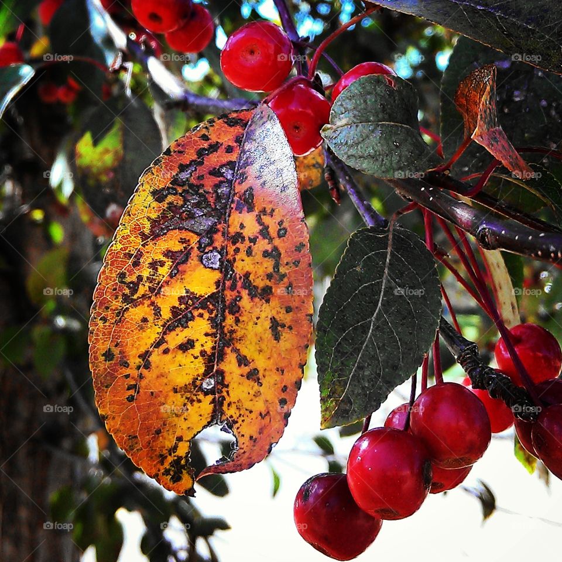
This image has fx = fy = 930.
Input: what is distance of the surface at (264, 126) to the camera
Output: 14.5 centimetres.
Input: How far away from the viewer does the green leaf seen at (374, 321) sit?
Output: 14.4 centimetres.
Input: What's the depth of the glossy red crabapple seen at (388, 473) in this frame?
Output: 15.3 centimetres.
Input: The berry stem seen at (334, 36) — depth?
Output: 16.4 centimetres.
